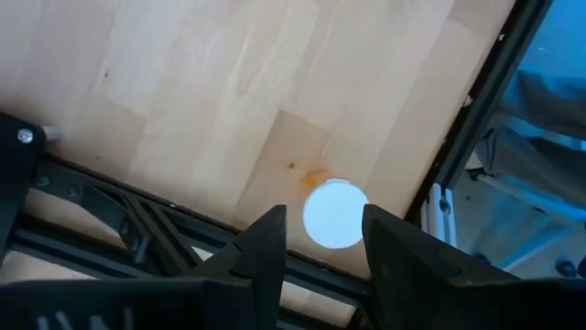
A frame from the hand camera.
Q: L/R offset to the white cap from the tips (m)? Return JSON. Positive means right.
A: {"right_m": 0.016}
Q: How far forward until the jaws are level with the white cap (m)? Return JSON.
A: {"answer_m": 0.080}
